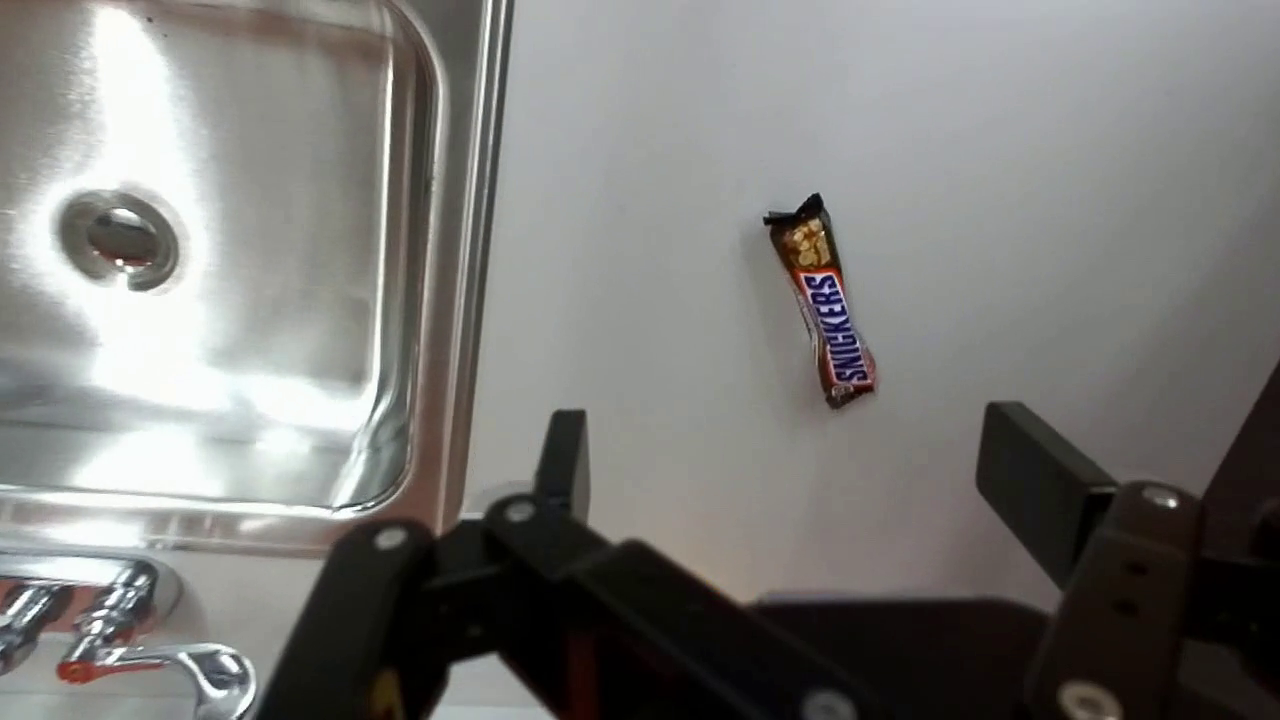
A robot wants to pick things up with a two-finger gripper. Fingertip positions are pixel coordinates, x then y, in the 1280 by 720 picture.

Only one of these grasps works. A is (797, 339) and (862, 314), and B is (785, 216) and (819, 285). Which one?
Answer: A

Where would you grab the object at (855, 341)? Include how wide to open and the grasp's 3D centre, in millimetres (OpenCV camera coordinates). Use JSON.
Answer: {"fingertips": [[784, 319], [855, 288]], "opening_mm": 44, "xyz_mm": [100, -28, 422]}

